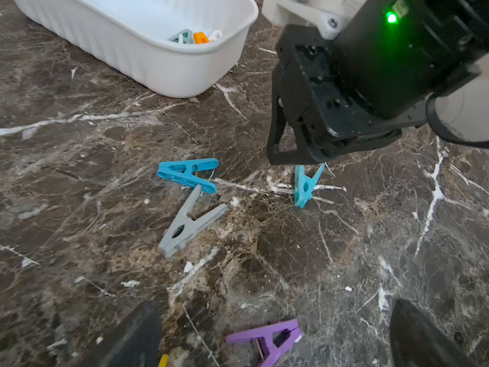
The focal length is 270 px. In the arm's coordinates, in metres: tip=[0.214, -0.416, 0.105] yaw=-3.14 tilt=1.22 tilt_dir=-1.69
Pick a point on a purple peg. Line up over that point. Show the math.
Purple peg: at (272, 351)
Where the gripper would land: (224, 358)
Error right in the image ≈ 0.027 m
Error up in the image ≈ 0.003 m
Image right, in the arm's axes = (cos(yaw), sin(yaw)) = (cos(-3.14), sin(-3.14)) = (-1.000, -0.002)
Image up, in the arm's axes = (-sin(yaw), cos(yaw)) = (0.002, -1.000)
Move = error right × image right + error up × image up = 0.027 × (-1.000, -0.002) + 0.003 × (0.002, -1.000) = (-0.027, -0.003) m
Goal = tip + move = (0.214, -0.416) + (-0.027, -0.003) = (0.187, -0.419) m
Distance to move = √((-0.027)² + (-0.003)²) = 0.027 m
Lined up already (within 0.02 m)? 0.027 ≥ 0.02, so no
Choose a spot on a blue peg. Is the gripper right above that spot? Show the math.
Blue peg: at (304, 182)
Where the gripper would land: (224, 358)
Error right in the image ≈ 0.056 m
Error up in the image ≈ 0.129 m
Image right, in the arm's axes = (cos(yaw), sin(yaw)) = (cos(-3.14), sin(-3.14)) = (-1.000, -0.002)
Image up, in the arm's axes = (-sin(yaw), cos(yaw)) = (0.002, -1.000)
Move = error right × image right + error up × image up = 0.056 × (-1.000, -0.002) + 0.129 × (0.002, -1.000) = (-0.056, -0.129) m
Goal = tip + move = (0.214, -0.416) + (-0.056, -0.129) = (0.158, -0.545) m
Distance to move = √((-0.056)² + (-0.129)²) = 0.141 m
Lined up (within 0.02 m)? 0.141 ≥ 0.02, so no
